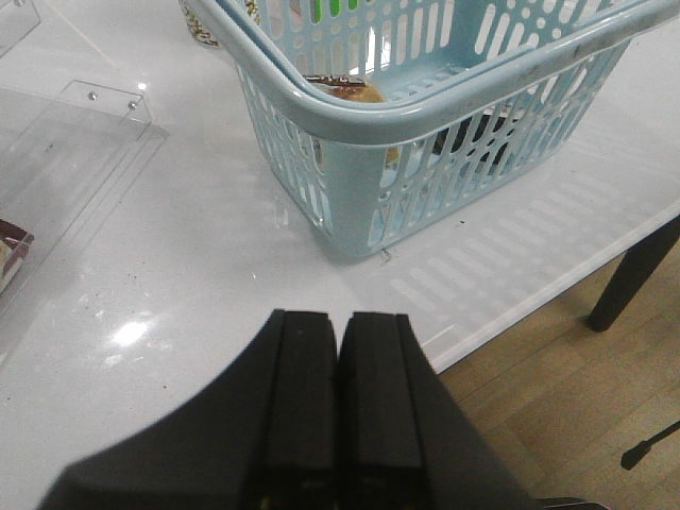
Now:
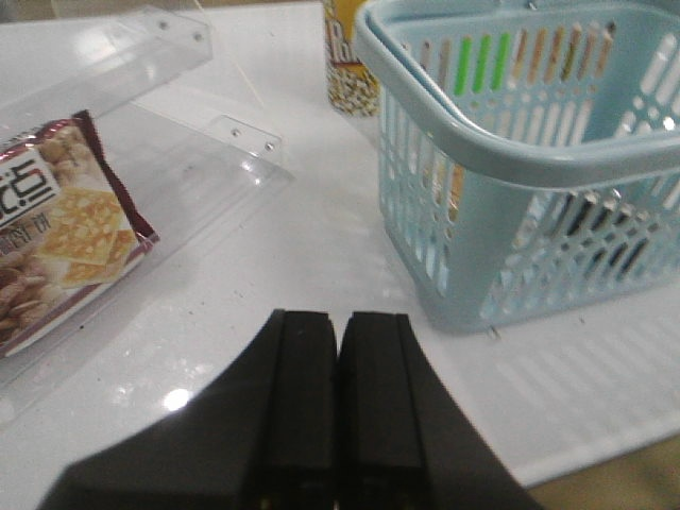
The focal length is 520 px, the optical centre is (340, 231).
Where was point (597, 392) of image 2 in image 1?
[481, 287]
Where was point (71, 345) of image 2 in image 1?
out of view
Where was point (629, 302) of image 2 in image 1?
[503, 194]
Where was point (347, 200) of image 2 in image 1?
[227, 147]
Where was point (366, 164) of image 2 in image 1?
[239, 102]
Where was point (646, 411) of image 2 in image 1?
[524, 294]
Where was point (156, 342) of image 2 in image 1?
[60, 345]
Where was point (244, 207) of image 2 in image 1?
[120, 179]
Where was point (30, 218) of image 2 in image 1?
out of view
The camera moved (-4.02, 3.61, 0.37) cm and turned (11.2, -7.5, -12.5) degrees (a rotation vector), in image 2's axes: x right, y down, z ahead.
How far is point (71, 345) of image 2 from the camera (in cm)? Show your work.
Match in image 1: out of view, so can't triangulate
Depth ≈ 38.1 cm
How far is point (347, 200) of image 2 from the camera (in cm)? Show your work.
Match in image 1: (227, 147)
Lens distortion: small
Without the rotation = (227, 147) rotated by (-11.2, 7.5, 12.5) degrees = (307, 235)
Disparity in x = 307 - 347 = -40 px
Pixels from centre = 307 - 340 = -33 px
Depth = (focal length × move right - pixels from centre × move ahead) / disparity = (520 × (-4.02) - (-33) × 0.37) / (-40) = (-2090.4 - (-12.21)) / (-40) = -2078.19 / (-40) = 52.0 cm
